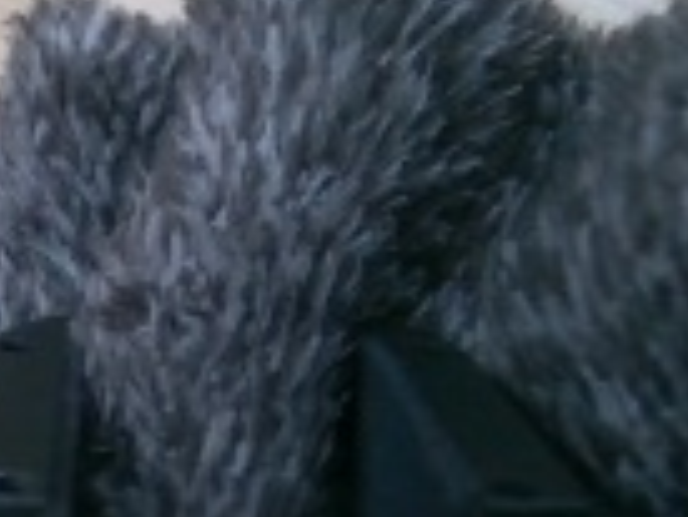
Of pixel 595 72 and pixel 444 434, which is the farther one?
pixel 595 72

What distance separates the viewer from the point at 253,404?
0.244ft

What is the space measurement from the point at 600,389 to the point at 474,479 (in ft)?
0.059

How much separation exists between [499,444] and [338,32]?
0.102ft

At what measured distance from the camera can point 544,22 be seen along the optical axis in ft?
0.286

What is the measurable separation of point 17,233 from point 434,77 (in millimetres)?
39

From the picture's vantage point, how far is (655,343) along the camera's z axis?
0.253ft

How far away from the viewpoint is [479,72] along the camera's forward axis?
8.3cm

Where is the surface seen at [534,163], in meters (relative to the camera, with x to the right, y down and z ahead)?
(0.013, -0.007, 0.086)

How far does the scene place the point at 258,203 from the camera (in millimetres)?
77

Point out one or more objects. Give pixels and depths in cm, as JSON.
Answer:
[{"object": "cloth", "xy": [675, 153], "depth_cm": 7.9}]

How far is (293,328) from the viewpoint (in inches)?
3.00

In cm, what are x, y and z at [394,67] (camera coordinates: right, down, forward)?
(0.3, -1.3, 7.9)

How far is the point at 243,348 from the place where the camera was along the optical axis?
75mm

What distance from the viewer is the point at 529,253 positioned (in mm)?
82
